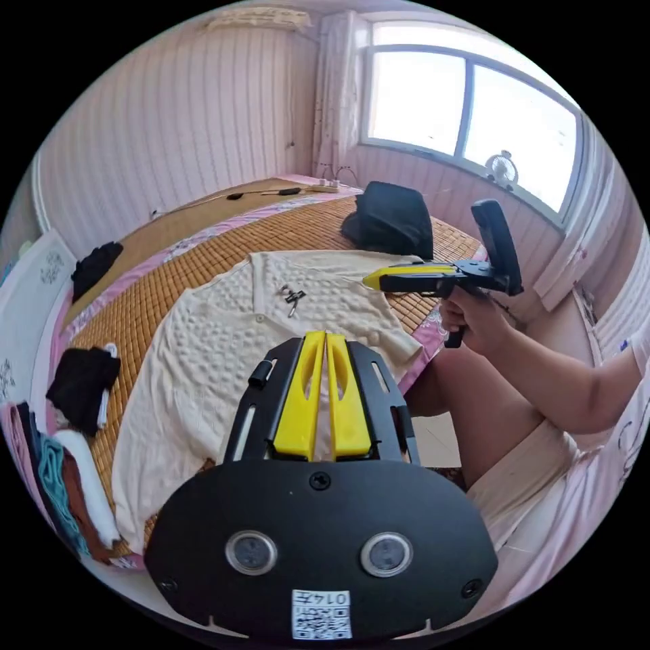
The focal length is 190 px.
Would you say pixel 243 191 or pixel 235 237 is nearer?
pixel 235 237

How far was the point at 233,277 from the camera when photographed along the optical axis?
19.84 inches

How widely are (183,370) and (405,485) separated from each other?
1.423 feet

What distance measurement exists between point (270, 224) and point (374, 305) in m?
0.629

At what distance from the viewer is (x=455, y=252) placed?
705 millimetres

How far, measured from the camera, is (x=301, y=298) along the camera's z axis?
1.481 ft

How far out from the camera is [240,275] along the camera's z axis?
0.512 meters

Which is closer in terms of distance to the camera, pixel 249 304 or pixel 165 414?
pixel 165 414

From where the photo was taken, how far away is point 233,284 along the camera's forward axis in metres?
0.485

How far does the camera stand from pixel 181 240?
0.694 metres

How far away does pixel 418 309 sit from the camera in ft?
1.550

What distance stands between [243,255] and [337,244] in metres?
0.336

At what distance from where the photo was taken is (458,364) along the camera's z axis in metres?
0.332

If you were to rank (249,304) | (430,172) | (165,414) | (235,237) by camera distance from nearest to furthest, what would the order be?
(165,414)
(249,304)
(235,237)
(430,172)

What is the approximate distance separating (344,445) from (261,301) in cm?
43.4

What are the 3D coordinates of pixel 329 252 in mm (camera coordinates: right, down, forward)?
(2, -258, 596)

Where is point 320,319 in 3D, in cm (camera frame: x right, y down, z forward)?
(-1.8, -2.6, 41.2)

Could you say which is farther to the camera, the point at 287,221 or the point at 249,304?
the point at 287,221

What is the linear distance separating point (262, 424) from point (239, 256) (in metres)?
0.653

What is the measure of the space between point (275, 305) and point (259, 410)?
1.274ft

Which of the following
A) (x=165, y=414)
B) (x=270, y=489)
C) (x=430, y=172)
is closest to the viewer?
(x=270, y=489)

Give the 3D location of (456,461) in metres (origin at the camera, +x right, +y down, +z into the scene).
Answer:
(0.632, 0.647, 0.690)

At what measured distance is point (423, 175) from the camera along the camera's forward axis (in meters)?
1.133
